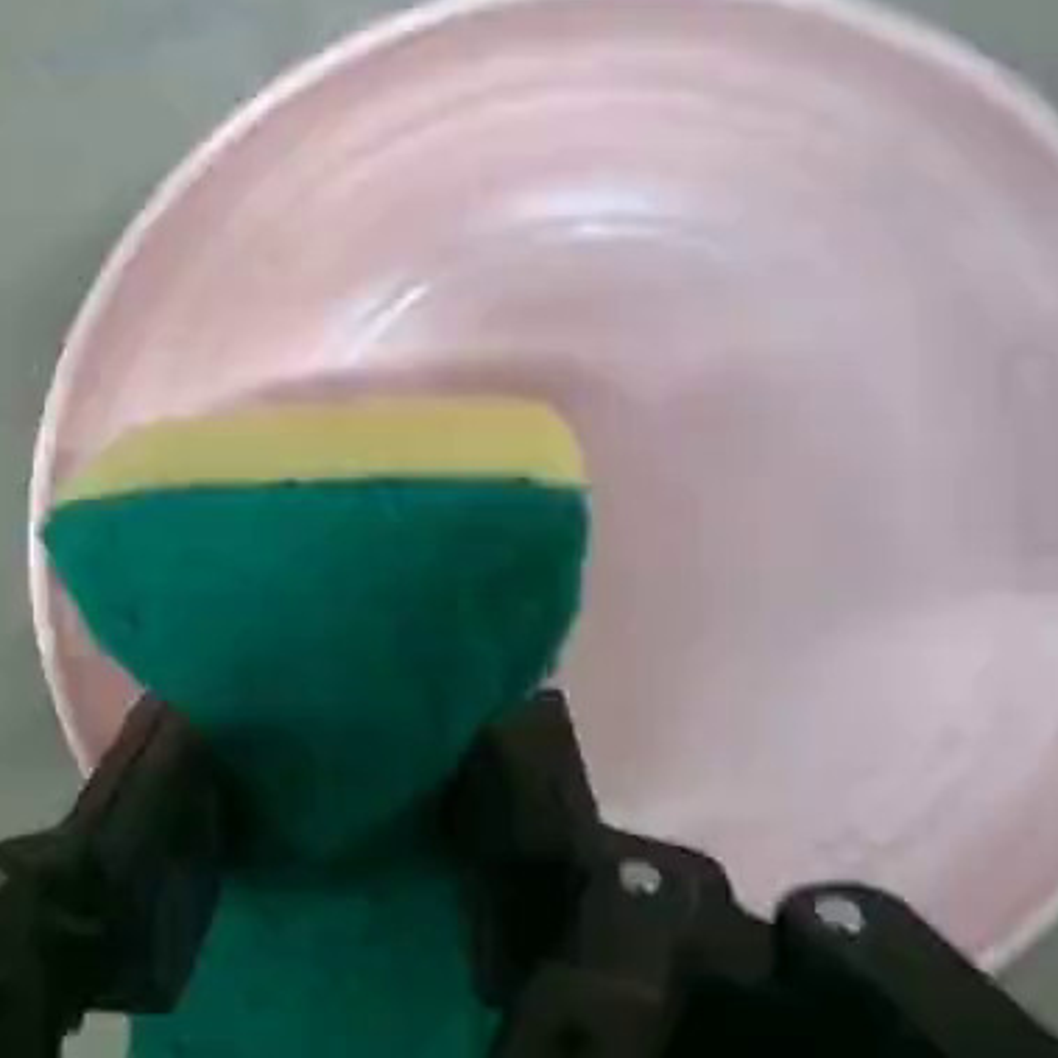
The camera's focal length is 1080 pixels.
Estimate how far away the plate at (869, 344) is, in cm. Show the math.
Actual span ≈ 12.5 cm
Edges: (564, 658), (909, 19)
Span in pixels = √((909 - 564)² + (658 - 19)²) = 726 px
Distance from the camera = focal length · actual span / span in pixels = 1080 · 12.5 / 726 = 18.6 cm
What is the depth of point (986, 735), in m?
0.196
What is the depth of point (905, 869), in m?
0.201
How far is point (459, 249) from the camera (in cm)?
19.1
